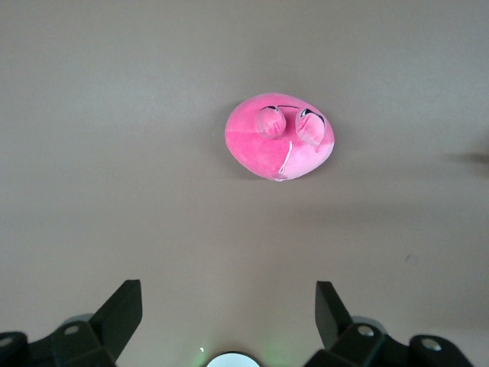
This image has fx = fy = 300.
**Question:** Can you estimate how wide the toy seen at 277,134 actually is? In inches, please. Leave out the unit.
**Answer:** 7.0

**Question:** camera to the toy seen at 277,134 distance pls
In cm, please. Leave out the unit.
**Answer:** 43.3

